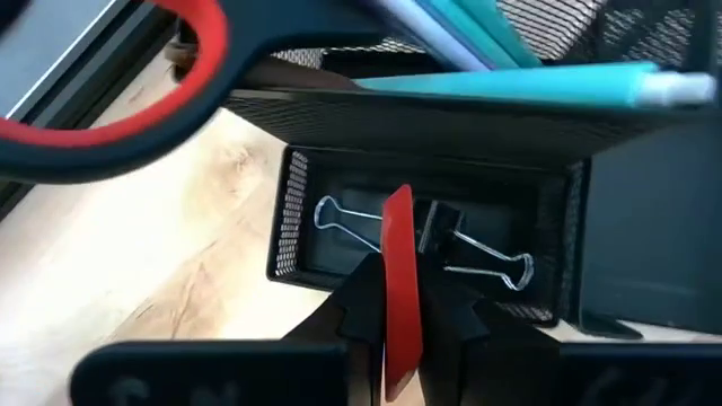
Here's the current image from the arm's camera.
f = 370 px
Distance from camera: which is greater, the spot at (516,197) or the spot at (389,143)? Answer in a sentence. When the spot at (516,197) and the spot at (389,143) are compared by camera distance, the farther is the spot at (516,197).
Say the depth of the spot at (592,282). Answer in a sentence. The camera's distance to the spot at (592,282) comes out to 0.148 m.
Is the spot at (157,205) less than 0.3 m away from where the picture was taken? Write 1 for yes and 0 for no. 1
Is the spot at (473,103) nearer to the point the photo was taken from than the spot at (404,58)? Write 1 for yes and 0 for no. 1
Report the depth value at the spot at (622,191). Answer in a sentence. The picture puts the spot at (622,191) at a depth of 0.149 m.
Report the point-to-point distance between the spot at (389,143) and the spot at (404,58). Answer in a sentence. A straight line from the spot at (389,143) to the spot at (404,58) would be 0.068 m long.
